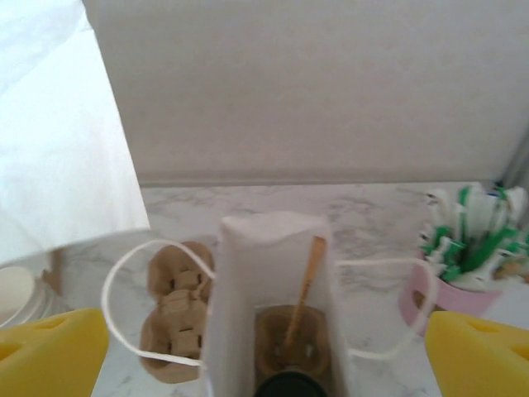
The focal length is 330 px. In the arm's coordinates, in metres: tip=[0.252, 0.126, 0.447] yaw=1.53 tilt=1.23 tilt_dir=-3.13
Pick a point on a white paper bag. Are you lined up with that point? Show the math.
White paper bag: pixel (46, 32)
Where the gripper would land if lowered vertically: below the image
Error right in the image ≈ -0.065 m
Error up in the image ≈ 0.072 m
Image right, in the arm's axes = (cos(yaw), sin(yaw)) = (cos(1.53), sin(1.53)) = (0.041, 0.999)
Image up, in the arm's axes = (-sin(yaw), cos(yaw)) = (-0.999, 0.041)
Move = error right · image right + error up · image up = -0.065 · (0.041, 0.999) + 0.072 · (-0.999, 0.041) = (-0.075, -0.062) m
New position = tip + move = (0.252, 0.126) + (-0.075, -0.062) = (0.177, 0.064) m
Distance to move = √((-0.075)² + (-0.062)²) = 0.097 m
Lined up (within 0.02 m)? 0.097 ≥ 0.02, so no
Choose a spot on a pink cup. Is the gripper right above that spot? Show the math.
Pink cup: pixel (455, 299)
Where the gripper would land if lowered vertically: below the image
Error right in the image ≈ 0.190 m
Error up in the image ≈ 0.157 m
Image right, in the arm's axes = (cos(yaw), sin(yaw)) = (cos(1.53), sin(1.53)) = (0.041, 0.999)
Image up, in the arm's axes = (-sin(yaw), cos(yaw)) = (-0.999, 0.041)
Move = error right · image right + error up · image up = 0.190 · (0.041, 0.999) + 0.157 · (-0.999, 0.041) = (-0.149, 0.196) m
New position = tip + move = (0.252, 0.126) + (-0.149, 0.196) = (0.103, 0.322) m
Distance to move = √((-0.149)² + 0.196²) = 0.246 m
Lined up (within 0.02 m)? 0.246 ≥ 0.02, so no
